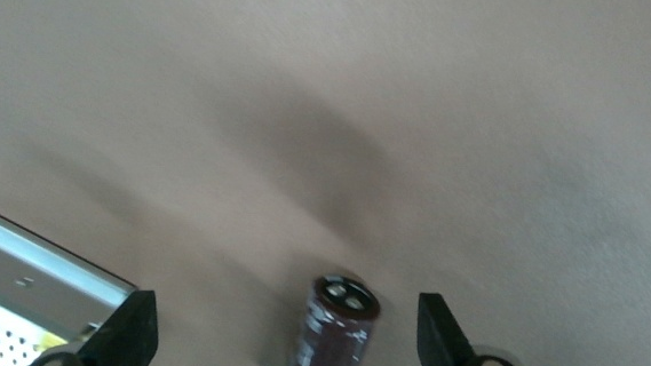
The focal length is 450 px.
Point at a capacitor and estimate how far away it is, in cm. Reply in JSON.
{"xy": [327, 345], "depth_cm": 17.2}
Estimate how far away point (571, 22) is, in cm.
16.3
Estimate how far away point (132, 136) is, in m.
0.192
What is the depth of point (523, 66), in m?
0.168
